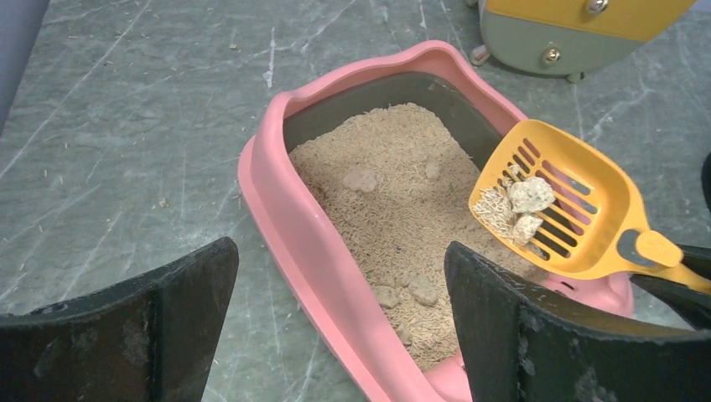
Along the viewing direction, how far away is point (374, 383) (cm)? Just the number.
27.3
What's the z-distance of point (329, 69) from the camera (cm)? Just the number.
47.9
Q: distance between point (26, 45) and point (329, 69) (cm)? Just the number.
36.0
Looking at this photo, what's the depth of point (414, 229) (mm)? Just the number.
393
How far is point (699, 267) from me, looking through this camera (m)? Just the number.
0.245
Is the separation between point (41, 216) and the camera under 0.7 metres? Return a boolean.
true
